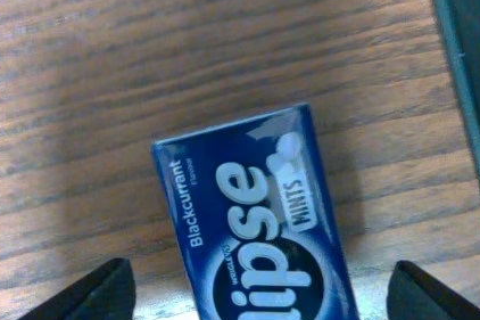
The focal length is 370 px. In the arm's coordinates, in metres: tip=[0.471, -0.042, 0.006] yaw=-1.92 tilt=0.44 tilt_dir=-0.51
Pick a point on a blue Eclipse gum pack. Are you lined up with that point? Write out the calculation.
Blue Eclipse gum pack: at (241, 174)
Going straight down, the gripper lands at: (254, 279)
Offset right in the picture ≈ -0.004 m
Offset up in the picture ≈ 0.028 m
Picture right, in the arm's axes = (cos(yaw), sin(yaw)) = (cos(-1.92), sin(-1.92)) = (-0.342, -0.940)
Picture up, in the arm's axes = (-sin(yaw), cos(yaw)) = (0.940, -0.342)
Move = offset right × picture right + offset up × picture up = -0.004 × (-0.342, -0.940) + 0.028 × (0.940, -0.342) = (0.028, -0.006) m
Target = tip + move = (0.471, -0.042) + (0.028, -0.006) = (0.499, -0.048) m
Distance to move = √(0.028² + (-0.006)²) = 0.029 m
Lined up (within 0.02 m)? 0.029 ≥ 0.02, so no
